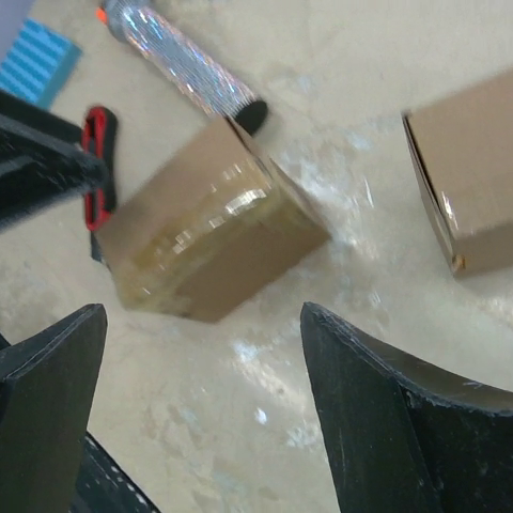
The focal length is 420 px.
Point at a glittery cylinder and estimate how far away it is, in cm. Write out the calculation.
Pixel: (221, 95)
Endpoints: (169, 79), (197, 47)
Span in pixels = sqrt((197 - 169)^2 + (79 - 47)^2) = 43 px
Physical span: about 3.6 cm
Depth = focal length * physical span / span in pixels = 420 * 3.6 / 43 = 35.2 cm
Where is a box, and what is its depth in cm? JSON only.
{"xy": [219, 223], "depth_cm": 22.2}
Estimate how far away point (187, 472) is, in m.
0.311
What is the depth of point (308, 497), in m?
0.263
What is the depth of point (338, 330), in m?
0.114
